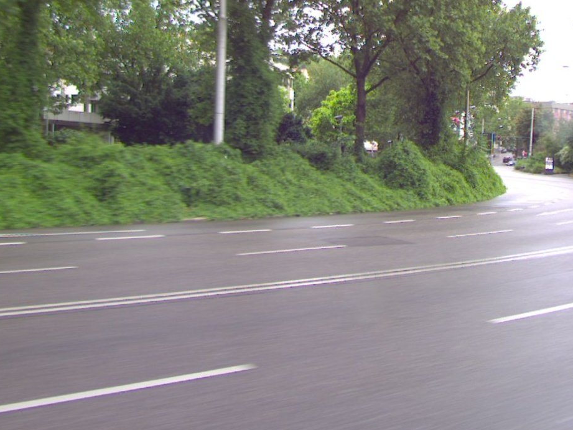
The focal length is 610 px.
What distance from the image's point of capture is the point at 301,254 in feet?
35.9

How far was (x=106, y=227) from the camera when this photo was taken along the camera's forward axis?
15799mm

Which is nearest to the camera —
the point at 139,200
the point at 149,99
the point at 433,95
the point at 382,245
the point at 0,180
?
the point at 382,245

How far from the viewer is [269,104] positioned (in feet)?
80.9

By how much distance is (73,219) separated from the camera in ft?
56.9

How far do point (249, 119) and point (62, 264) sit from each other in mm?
15750

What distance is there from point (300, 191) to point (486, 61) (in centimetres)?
2308

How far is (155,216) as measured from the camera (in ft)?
61.0

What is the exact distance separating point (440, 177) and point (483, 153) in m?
10.6

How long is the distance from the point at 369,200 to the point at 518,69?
53.5ft

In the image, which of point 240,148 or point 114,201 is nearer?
point 114,201

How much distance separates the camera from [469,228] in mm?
15935

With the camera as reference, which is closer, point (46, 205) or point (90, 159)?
point (46, 205)

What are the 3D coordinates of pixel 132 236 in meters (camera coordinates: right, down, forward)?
(-3.37, 0.44, 13.78)

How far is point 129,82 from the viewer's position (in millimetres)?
38224

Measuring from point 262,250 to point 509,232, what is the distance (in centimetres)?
692

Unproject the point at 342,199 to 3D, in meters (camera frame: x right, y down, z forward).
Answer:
(2.21, -0.60, 23.93)

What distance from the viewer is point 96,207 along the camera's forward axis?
58.9 ft

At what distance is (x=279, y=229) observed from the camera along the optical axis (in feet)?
50.2

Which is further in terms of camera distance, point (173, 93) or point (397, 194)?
point (173, 93)

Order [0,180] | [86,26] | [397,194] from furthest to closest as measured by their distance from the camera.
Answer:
[86,26]
[397,194]
[0,180]

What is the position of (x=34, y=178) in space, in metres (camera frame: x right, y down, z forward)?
(-7.25, -1.03, 18.12)

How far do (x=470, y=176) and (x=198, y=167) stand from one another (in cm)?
1955
